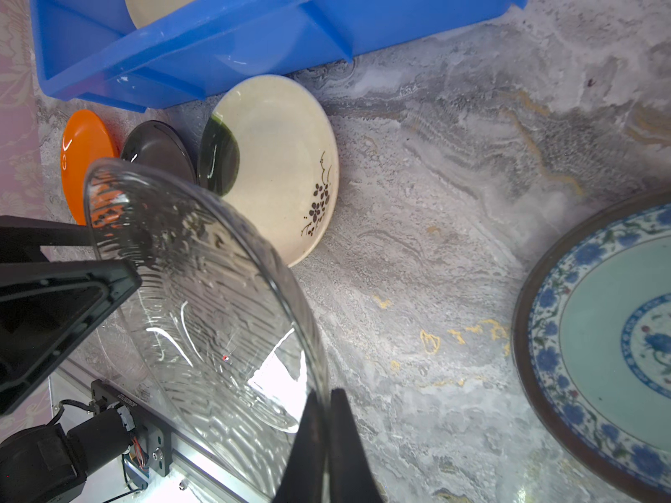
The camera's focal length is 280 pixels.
Please identify which of pixel (583, 195) and pixel (167, 62) is nearest the camera.
a. pixel (167, 62) b. pixel (583, 195)
b
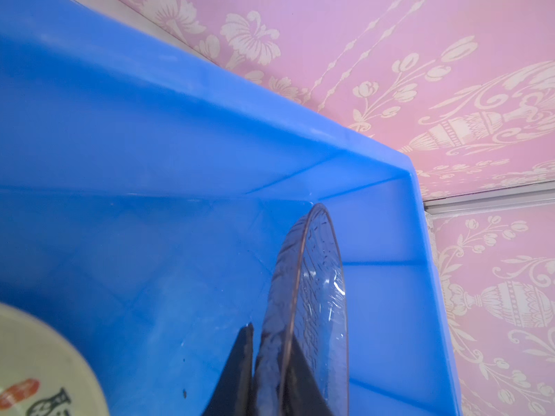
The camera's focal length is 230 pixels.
Please identify which of pixel (435, 200) and pixel (321, 135) is nearest the camera.
a. pixel (321, 135) b. pixel (435, 200)
a
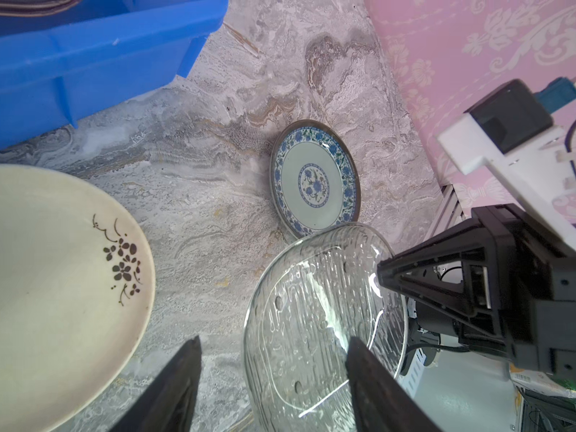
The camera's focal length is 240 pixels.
Please identify which of pixel (145, 162) and pixel (160, 394) is nearest the camera.
a. pixel (145, 162) b. pixel (160, 394)
b
